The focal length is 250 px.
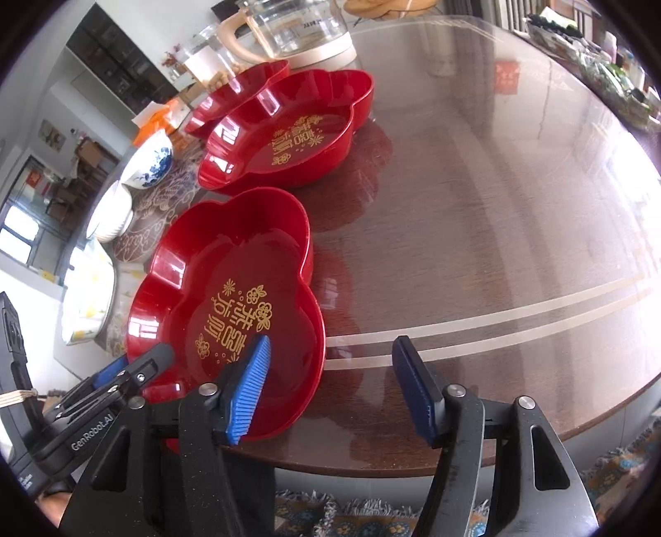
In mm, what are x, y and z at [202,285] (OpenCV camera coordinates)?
(-103, 10, 193)

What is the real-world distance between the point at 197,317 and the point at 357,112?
0.684 feet

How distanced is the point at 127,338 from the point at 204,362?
0.08 m

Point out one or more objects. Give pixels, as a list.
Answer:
- glass kettle (298, 29)
- round glass-topped table (495, 206)

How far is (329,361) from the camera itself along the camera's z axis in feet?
0.47

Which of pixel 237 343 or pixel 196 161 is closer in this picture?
pixel 237 343

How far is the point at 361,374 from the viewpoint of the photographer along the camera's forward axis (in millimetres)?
133

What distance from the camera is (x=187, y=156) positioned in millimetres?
334

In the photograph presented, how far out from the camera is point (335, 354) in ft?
0.47

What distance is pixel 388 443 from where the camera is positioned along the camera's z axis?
0.11 m

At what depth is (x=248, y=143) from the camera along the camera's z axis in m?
0.25

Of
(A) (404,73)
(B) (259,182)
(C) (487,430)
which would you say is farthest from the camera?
(A) (404,73)

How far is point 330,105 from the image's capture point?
0.739 feet

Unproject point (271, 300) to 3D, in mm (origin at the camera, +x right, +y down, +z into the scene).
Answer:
(-36, 17, 162)

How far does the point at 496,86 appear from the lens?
0.575ft

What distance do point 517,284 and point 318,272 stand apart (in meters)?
0.12

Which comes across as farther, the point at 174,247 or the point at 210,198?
the point at 210,198

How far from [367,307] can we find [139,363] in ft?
0.48
